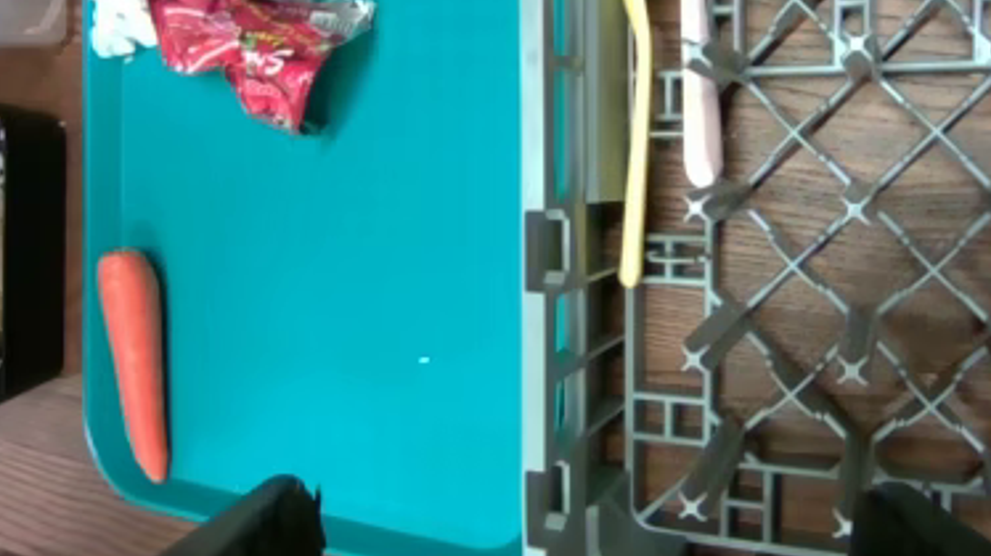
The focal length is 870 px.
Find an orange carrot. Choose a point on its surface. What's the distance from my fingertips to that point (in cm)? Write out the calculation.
Where the fingertips would meet: at (580, 526), depth ≈ 9.5 cm
Orange carrot: at (128, 289), depth ≈ 47.3 cm
Forward = object depth - fingertip depth = 47.3 - 9.5 = 37.8 cm
Right of the fingertips ≈ -25.0 cm
Down from the fingertips ≈ 0.9 cm
Total distance = √(forward² + right² + down²) = √(37.8² + (-25.0)² + 0.9²) = 45.3 cm
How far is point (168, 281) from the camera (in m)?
0.49
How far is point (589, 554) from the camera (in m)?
0.34
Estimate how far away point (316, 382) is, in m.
0.46
